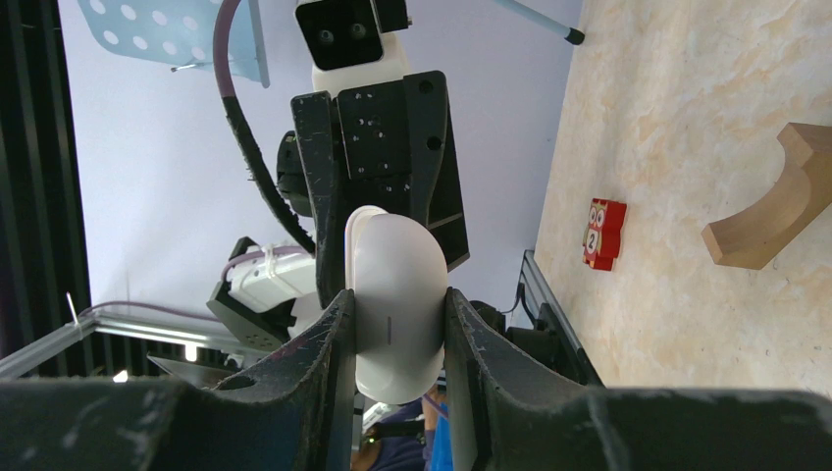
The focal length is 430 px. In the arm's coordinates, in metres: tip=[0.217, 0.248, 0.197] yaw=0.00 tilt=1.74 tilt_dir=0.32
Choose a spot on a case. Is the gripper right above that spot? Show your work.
Case: pixel (397, 295)
Spot straight below the gripper: right of the image
Error right in the image: about -0.005 m
Error up in the image: about -0.021 m
Image right, in the arm's axes = (cos(yaw), sin(yaw)) = (cos(0.00), sin(0.00)) = (1.000, 0.000)
Image up, in the arm's axes = (-sin(yaw), cos(yaw)) = (0.000, 1.000)
Move = error right * image right + error up * image up = -0.005 * (1.000, 0.000) + (-0.021) * (0.000, 1.000) = (-0.005, -0.021) m
Goal = tip + move = (0.217, 0.248) + (-0.005, -0.021) = (0.212, 0.227) m
Distance to move = sqrt((-0.005)^2 + (-0.021)^2) = 0.022 m
Lined up (within 0.02 m)? 0.022 >= 0.02, so no
